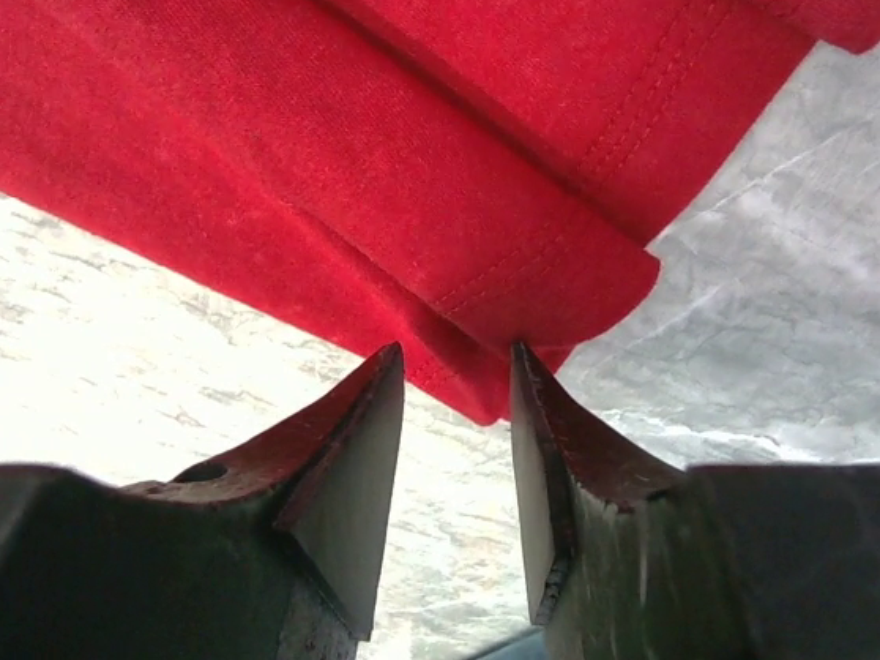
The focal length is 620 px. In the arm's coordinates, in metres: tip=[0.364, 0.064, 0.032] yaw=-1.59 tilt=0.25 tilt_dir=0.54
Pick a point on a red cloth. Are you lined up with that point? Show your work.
Red cloth: pixel (420, 127)
Where the gripper would land: (462, 323)
Error right in the image ≈ -0.007 m
Error up in the image ≈ 0.054 m
Image right, in the arm's axes = (cos(yaw), sin(yaw)) = (cos(-1.59), sin(-1.59)) = (-0.019, -1.000)
Image up, in the arm's axes = (-sin(yaw), cos(yaw)) = (1.000, -0.019)
Move = error right * image right + error up * image up = -0.007 * (-0.019, -1.000) + 0.054 * (1.000, -0.019) = (0.054, 0.006) m
Target = tip + move = (0.364, 0.064) + (0.054, 0.006) = (0.418, 0.070) m
Distance to move = sqrt(0.054^2 + 0.006^2) = 0.054 m
Lined up (within 0.02 m)? 0.054 >= 0.02, so no
